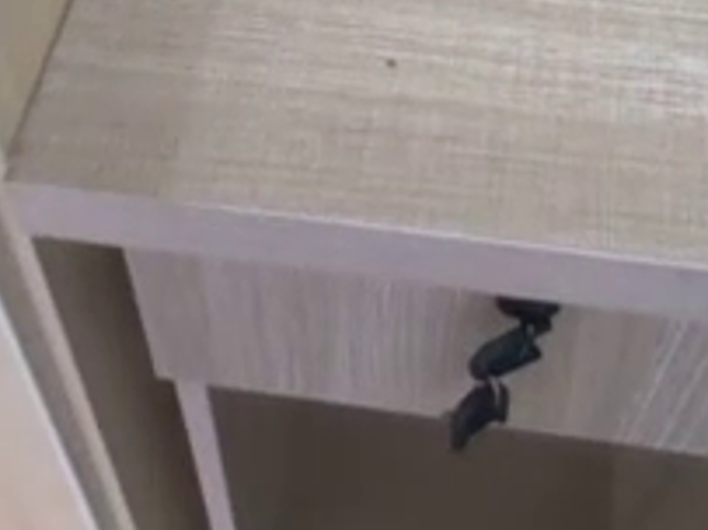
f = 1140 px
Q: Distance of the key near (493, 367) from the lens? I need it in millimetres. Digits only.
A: 391
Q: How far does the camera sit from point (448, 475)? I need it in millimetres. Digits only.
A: 933
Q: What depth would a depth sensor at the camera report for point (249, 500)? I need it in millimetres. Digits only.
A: 714
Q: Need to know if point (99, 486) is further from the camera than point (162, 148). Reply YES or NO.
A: YES.
